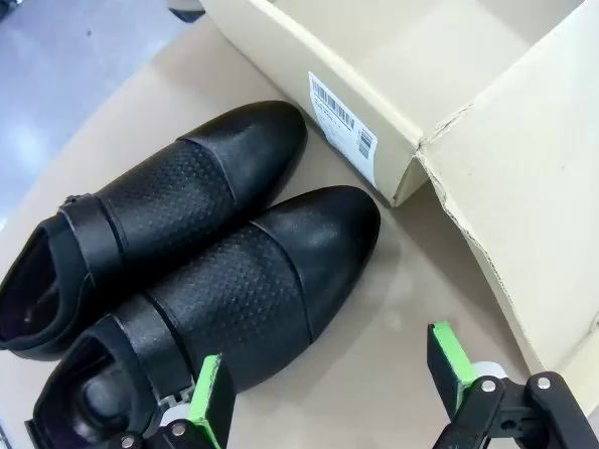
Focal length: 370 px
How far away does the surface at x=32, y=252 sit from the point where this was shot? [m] 0.196 meters
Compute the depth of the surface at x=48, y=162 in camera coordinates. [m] 1.453 meters
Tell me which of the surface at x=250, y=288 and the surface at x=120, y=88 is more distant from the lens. the surface at x=120, y=88
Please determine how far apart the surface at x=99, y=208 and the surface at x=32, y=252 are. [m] 0.060 meters
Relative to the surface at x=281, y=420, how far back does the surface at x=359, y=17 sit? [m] 0.039 meters
